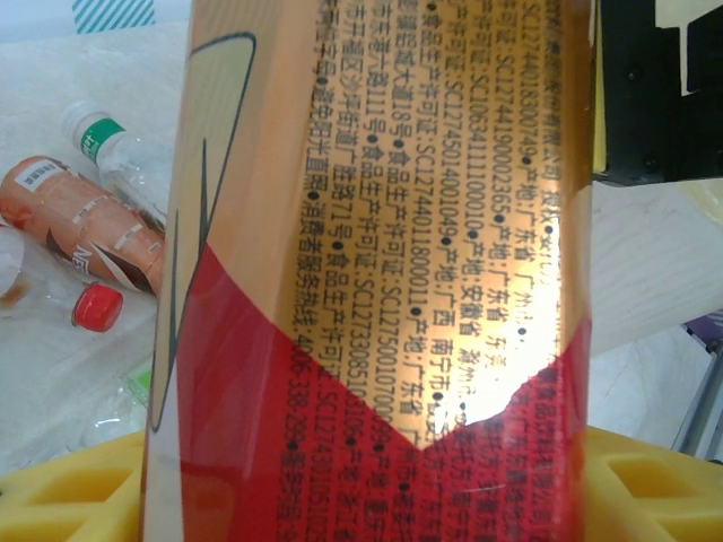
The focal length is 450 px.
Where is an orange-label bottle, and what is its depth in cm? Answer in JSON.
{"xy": [68, 215], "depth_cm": 29.5}
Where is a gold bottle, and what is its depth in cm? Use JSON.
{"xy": [384, 282], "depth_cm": 5.6}
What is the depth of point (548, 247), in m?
0.056
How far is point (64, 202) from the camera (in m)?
0.296
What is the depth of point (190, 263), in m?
0.060
